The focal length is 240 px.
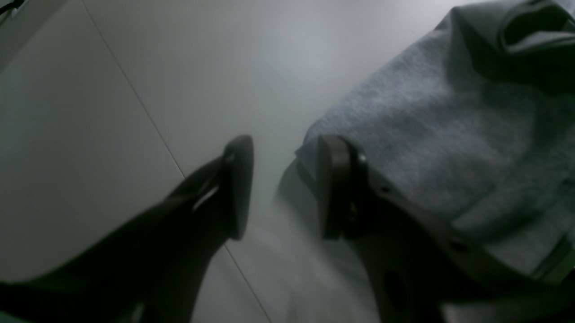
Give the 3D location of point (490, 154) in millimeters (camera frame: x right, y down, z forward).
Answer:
(144, -7, 176)

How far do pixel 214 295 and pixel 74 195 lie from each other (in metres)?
0.184

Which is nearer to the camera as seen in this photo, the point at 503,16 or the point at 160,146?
the point at 503,16

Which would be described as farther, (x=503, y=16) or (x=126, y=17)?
(x=126, y=17)

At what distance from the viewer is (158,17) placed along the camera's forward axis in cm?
27.1

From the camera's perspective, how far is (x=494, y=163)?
0.175 meters

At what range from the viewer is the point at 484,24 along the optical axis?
176 mm

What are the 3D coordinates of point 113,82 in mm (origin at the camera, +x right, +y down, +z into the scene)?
(-197, -90, 267)

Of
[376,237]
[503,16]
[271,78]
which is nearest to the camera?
[376,237]

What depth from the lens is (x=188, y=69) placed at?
0.253 m

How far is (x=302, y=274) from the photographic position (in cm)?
20.5

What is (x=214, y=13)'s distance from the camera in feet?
0.847

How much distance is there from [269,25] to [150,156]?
178 mm

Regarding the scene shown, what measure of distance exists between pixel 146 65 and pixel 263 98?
0.141 metres

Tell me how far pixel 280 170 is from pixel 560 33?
223 millimetres

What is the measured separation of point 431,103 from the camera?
0.605 feet

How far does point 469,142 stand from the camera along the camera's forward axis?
17.8 centimetres

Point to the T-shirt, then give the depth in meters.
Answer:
(426,135), 0.179 meters
